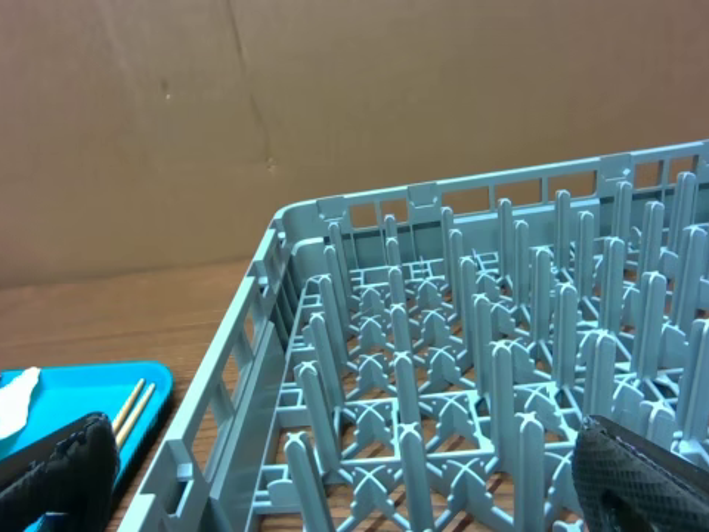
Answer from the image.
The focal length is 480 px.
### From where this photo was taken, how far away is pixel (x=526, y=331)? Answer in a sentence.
The z-distance from the camera to pixel (x=526, y=331) is 40.5 cm.

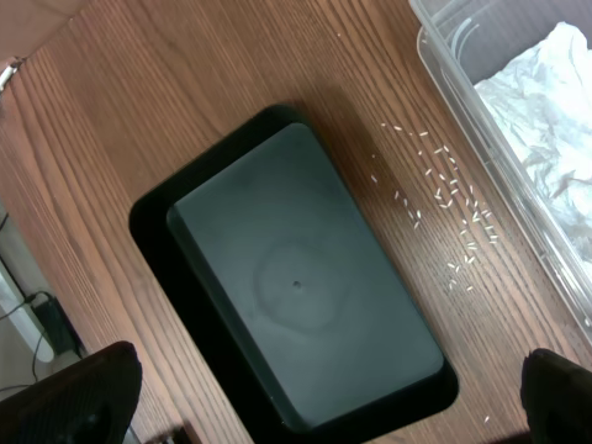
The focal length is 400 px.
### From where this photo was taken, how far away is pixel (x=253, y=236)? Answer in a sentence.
The z-distance from the camera to pixel (x=253, y=236) is 37.5 cm.

